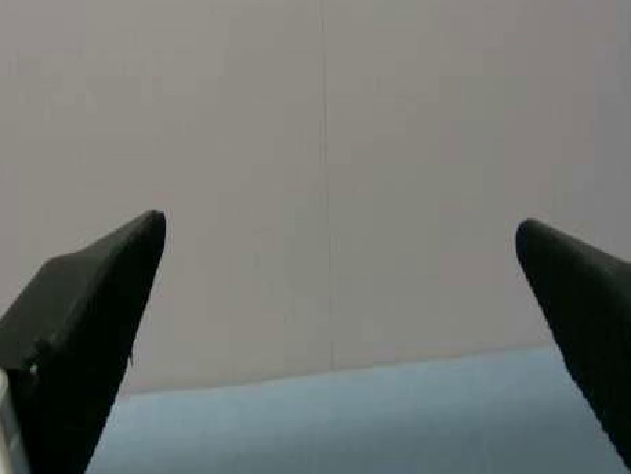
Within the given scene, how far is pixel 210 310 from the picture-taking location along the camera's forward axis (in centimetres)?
57.9

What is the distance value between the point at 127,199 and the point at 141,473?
24.0cm

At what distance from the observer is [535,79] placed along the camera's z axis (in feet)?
2.044

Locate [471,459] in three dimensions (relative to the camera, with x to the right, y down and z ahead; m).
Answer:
(0.181, 0.194, 0.524)

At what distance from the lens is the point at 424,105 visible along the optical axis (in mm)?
595

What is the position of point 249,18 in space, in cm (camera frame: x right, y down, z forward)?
(-8.3, -20.3, 54.9)

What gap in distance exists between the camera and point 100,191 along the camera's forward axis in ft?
1.780

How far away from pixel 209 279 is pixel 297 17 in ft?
0.895

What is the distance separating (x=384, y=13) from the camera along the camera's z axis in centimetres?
58.5

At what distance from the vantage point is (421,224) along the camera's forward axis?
1.960 ft

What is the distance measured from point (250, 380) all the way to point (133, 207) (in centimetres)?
23.2

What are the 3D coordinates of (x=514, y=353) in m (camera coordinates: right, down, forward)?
(0.265, 0.116, 0.602)

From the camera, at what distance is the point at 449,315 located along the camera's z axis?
1.988 ft

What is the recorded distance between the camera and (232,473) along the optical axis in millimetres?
493

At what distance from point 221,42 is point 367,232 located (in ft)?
0.842

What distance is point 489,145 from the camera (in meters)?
0.613

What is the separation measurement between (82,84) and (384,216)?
1.278 feet

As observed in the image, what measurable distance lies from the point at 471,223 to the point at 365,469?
0.282 m
